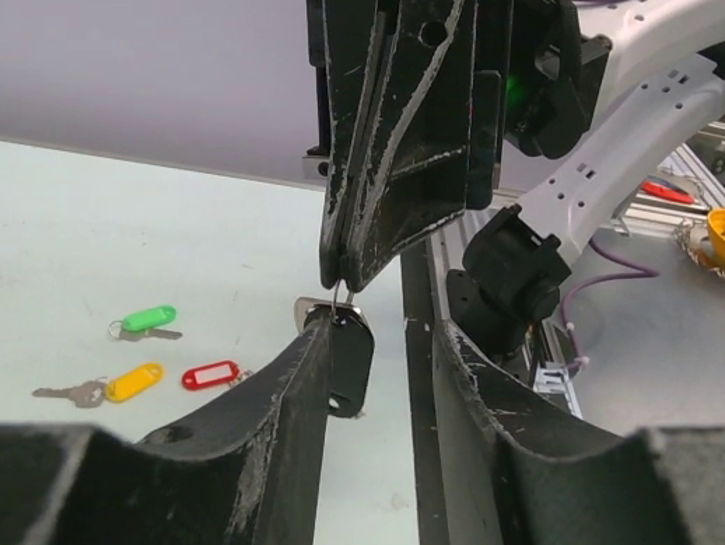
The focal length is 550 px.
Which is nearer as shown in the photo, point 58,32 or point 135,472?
point 135,472

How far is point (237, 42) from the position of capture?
26.70 inches

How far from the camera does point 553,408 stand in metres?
0.086

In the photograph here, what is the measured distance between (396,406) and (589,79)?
0.316 meters

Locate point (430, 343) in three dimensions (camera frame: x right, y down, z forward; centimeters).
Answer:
(7.1, 7.4, 56.5)

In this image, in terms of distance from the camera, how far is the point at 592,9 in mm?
330

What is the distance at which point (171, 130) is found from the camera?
752 millimetres

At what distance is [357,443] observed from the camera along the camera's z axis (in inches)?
18.15

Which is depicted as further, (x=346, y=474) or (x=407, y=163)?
(x=346, y=474)

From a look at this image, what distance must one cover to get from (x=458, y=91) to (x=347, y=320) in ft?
0.299

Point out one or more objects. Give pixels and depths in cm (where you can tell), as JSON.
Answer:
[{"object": "black key", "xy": [349, 357]}, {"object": "green key", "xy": [147, 321], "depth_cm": 51.0}]

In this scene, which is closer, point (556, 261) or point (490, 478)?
point (490, 478)

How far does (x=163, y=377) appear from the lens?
0.474m

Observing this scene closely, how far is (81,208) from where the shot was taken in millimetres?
616

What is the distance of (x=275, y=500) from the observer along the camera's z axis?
7.9 cm

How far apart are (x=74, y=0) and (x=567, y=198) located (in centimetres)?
60.2

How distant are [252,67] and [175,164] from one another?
0.166 metres

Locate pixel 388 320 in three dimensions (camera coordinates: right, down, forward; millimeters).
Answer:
(27, 50, 573)
